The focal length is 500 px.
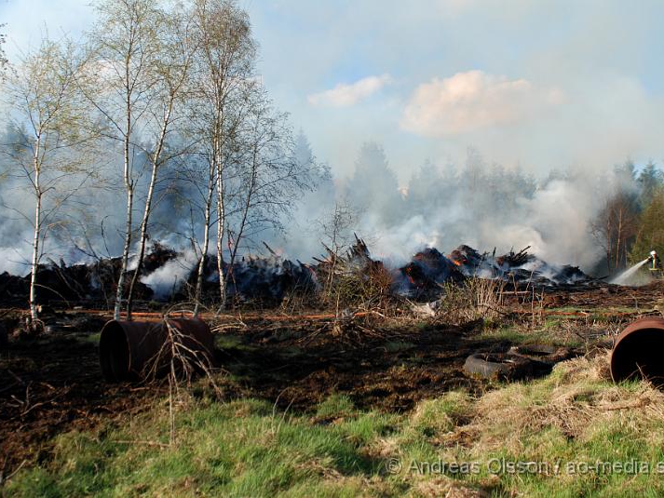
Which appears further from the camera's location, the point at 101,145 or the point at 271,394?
the point at 101,145

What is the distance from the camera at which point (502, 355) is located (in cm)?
834

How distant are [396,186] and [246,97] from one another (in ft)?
134

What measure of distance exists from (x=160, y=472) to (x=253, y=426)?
3.55 ft

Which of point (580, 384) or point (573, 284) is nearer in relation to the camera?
point (580, 384)

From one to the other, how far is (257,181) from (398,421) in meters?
11.8

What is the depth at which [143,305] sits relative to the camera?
54.5 ft

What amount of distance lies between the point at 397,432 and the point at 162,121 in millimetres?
9871

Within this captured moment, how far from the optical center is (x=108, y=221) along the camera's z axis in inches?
1072

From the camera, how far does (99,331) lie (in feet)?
35.8

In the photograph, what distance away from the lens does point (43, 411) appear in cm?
535

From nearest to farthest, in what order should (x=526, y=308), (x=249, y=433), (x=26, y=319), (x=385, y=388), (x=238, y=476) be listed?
(x=238, y=476), (x=249, y=433), (x=385, y=388), (x=26, y=319), (x=526, y=308)

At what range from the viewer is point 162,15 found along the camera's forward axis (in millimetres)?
12022

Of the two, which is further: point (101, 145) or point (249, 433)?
point (101, 145)

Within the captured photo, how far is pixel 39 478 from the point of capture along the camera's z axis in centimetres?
380

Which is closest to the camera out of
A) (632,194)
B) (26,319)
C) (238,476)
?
(238,476)

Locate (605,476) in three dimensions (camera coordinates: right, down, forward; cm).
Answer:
(207, 172, 381)

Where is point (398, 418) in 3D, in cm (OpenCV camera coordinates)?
(73, 188, 556)

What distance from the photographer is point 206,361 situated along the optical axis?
7.11 m

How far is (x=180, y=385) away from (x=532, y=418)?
4.09m

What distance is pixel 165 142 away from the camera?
12.7 m

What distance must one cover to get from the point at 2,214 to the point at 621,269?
45.1 m

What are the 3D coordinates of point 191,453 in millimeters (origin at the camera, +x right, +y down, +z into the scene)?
(-1187, 1729, 4196)
